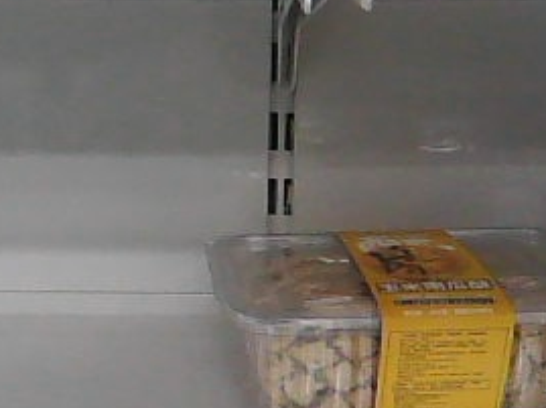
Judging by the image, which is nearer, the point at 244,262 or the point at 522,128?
the point at 244,262

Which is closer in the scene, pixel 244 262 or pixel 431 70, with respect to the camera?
pixel 244 262

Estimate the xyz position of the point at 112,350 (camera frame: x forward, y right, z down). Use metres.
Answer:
(0.699, -0.112, 0.103)

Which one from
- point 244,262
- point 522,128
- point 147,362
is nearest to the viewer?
point 244,262

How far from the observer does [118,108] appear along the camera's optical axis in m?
0.720

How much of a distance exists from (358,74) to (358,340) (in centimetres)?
23.9

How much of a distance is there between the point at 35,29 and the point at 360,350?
0.333m

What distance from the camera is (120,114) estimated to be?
722 millimetres

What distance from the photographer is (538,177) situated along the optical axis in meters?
0.738

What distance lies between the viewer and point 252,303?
1.832 ft

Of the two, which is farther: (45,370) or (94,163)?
(94,163)

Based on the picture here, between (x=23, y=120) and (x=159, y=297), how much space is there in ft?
0.539

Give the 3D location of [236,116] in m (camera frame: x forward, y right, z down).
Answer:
(0.724, -0.026, -0.062)

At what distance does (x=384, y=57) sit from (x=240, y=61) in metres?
0.100

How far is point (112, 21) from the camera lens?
704 mm

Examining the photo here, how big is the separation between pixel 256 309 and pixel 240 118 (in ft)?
0.697

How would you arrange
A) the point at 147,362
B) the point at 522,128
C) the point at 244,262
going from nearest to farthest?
the point at 244,262, the point at 147,362, the point at 522,128

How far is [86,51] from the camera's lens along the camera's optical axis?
70.9cm

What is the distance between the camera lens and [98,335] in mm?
722

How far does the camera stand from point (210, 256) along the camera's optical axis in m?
0.633

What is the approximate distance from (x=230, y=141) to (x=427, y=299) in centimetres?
23.5

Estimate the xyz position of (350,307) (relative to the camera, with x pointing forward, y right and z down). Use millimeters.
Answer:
(545, 42, 56)

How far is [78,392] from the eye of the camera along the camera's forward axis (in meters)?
0.635
